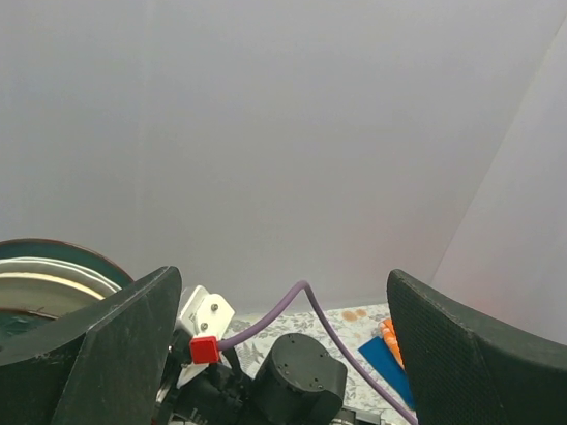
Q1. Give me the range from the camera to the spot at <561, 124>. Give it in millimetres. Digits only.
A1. 848

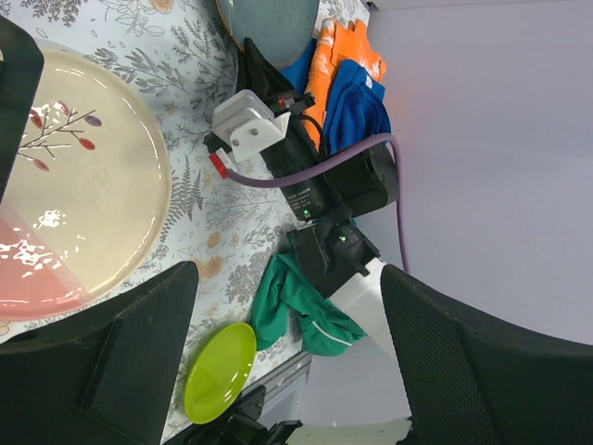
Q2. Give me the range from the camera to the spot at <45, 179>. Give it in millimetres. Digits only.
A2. 279

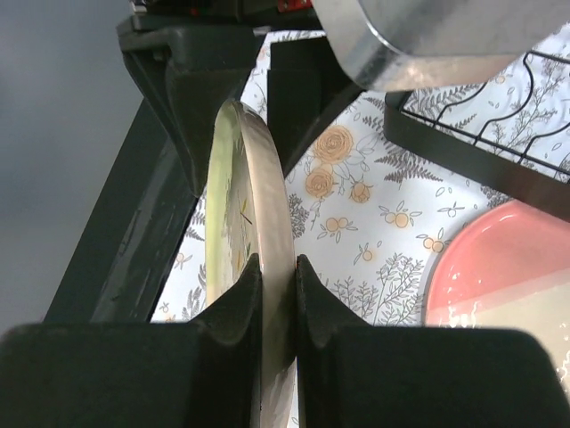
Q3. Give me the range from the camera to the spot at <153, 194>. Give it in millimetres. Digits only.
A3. 379

